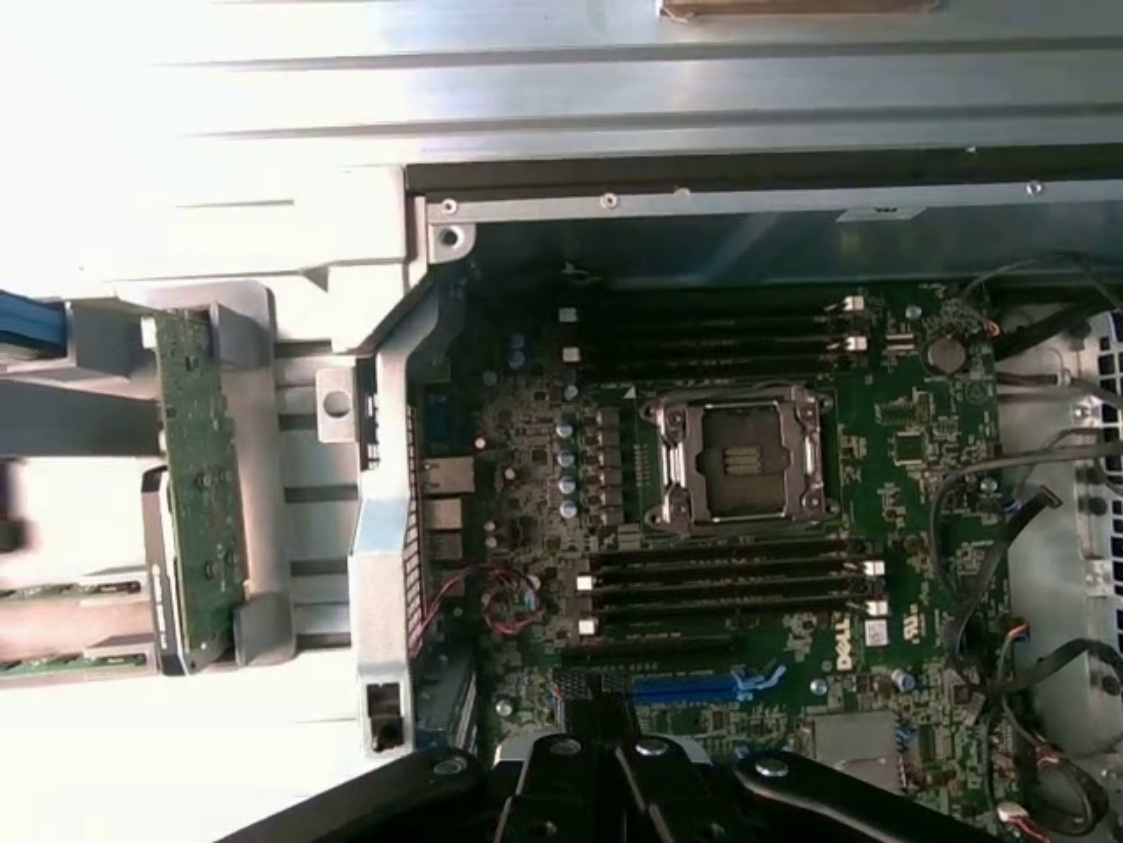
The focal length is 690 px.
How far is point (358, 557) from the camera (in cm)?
20.8
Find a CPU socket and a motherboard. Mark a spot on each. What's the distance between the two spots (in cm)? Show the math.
CPU socket: pixel (743, 461), depth ≈ 36.0 cm
Motherboard: pixel (679, 483), depth ≈ 35.6 cm
Offset in the image plane ≈ 3.6 cm
Depth offset = 36.0 - 35.6 = 0.4 cm
Total distance = √(offset in the image plane² + depth offset²) = √(3.6² + 0.4²) = 3.6 cm
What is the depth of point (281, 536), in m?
0.37
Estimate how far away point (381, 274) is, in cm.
21.4
